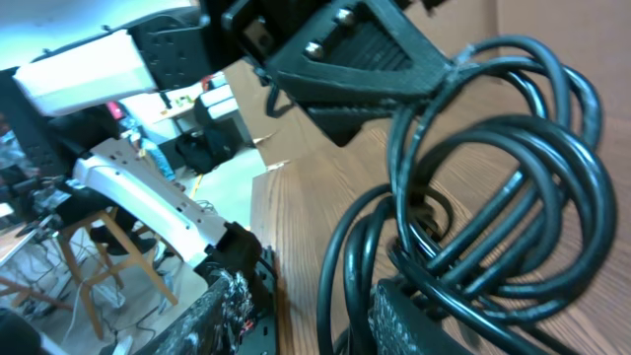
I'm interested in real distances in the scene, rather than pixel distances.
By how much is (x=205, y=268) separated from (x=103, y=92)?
242 mm

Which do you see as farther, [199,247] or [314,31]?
[199,247]

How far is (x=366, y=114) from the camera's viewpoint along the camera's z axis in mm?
148

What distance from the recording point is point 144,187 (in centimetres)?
40.3

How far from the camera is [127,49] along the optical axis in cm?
27.3

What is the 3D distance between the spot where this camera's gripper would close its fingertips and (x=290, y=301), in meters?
0.467

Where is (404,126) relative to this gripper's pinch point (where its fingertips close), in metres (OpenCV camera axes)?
(0.037, -0.054, 0.033)

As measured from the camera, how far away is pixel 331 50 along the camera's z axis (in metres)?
0.151

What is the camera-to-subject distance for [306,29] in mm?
158

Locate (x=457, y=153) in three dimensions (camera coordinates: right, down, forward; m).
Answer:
(0.328, -0.051, 0.722)

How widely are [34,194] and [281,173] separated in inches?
52.79

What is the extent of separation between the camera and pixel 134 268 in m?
2.453

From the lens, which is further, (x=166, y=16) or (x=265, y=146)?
(x=265, y=146)

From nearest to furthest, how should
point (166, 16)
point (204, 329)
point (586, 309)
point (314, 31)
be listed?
point (204, 329) → point (314, 31) → point (166, 16) → point (586, 309)

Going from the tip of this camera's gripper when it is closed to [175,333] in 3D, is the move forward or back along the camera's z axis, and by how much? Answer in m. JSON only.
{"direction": "back", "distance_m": 0.033}

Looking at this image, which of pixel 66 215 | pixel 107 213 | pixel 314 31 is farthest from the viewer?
pixel 107 213

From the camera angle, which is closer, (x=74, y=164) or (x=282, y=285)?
(x=74, y=164)

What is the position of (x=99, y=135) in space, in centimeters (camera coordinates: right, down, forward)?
(-26.7, -5.0, 39.7)

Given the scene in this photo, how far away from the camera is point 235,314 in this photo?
78 millimetres

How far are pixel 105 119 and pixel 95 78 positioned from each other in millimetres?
117

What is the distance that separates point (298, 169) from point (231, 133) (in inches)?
111.92

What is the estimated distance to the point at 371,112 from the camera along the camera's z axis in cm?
14.4

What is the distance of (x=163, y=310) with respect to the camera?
194.6cm

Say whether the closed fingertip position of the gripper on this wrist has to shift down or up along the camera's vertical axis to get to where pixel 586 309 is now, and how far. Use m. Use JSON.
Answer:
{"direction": "down", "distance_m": 0.118}

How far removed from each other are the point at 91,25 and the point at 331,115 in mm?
3917

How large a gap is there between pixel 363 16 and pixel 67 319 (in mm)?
2810

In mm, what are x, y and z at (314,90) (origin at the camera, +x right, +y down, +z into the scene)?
(1, -40, 151)
